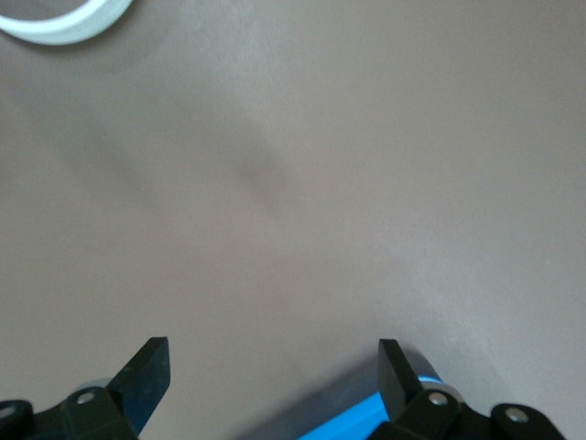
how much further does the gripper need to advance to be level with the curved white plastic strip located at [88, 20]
About 11.6 centimetres.

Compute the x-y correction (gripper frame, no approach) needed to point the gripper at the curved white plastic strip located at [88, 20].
Left by 14.5 centimetres; up by 20.4 centimetres.

